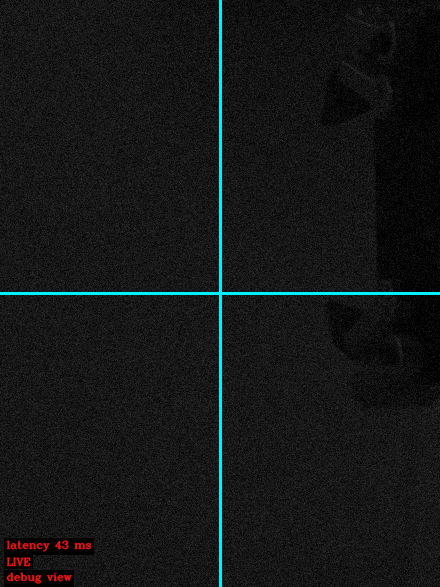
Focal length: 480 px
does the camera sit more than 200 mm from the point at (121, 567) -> yes
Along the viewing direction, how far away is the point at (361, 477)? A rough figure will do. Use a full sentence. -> From the lens, the point at (361, 477) is about 531 mm away.
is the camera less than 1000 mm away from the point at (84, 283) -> yes
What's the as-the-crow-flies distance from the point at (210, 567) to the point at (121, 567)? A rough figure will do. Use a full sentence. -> Measured point to point, the point at (210, 567) and the point at (121, 567) are 89 mm apart.
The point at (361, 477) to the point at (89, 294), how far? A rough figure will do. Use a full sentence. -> The real-world distance between the point at (361, 477) and the point at (89, 294) is approximately 351 mm.
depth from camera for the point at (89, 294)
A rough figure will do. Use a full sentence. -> From where the picture was taken, the point at (89, 294) is about 537 mm away.
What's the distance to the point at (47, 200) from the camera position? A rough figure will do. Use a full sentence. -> The range from the camera to the point at (47, 200) is 541 mm.
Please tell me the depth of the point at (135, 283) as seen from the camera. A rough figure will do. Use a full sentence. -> The z-distance from the camera to the point at (135, 283) is 541 mm.
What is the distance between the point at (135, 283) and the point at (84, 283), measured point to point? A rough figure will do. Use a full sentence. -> The 3D distance between the point at (135, 283) and the point at (84, 283) comes to 56 mm.
